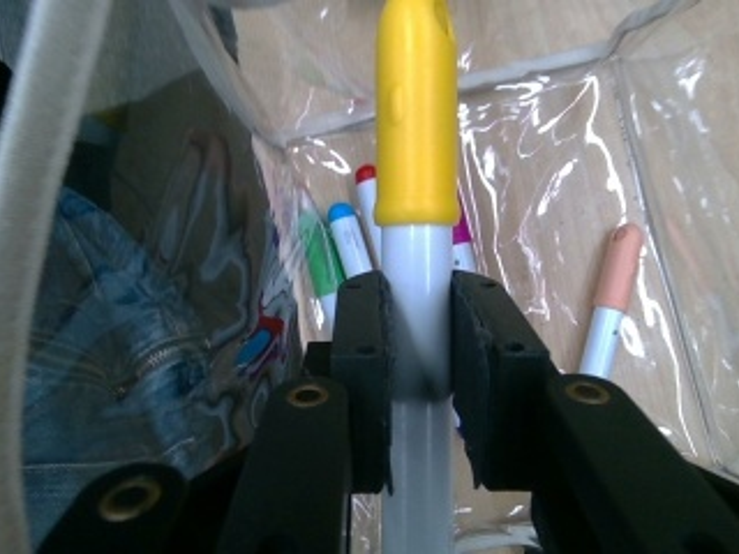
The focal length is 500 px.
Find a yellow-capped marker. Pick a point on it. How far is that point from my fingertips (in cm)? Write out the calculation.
Where the fingertips would meet: pixel (412, 306), depth ≈ 11.2 cm
Yellow-capped marker: pixel (416, 40), depth ≈ 10.2 cm
Ahead = object depth - fingertip depth = 10.2 - 11.2 = -1.0 cm
Right of the fingertips ≈ 0.0 cm
Down from the fingertips ≈ -5.5 cm
Distance = √(ahead² + right² + down²) = √((-1.0)² + 0.0² + (-5.5)²) = 5.6 cm
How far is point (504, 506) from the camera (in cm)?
26.6
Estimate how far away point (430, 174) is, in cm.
10.2
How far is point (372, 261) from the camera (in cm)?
26.9
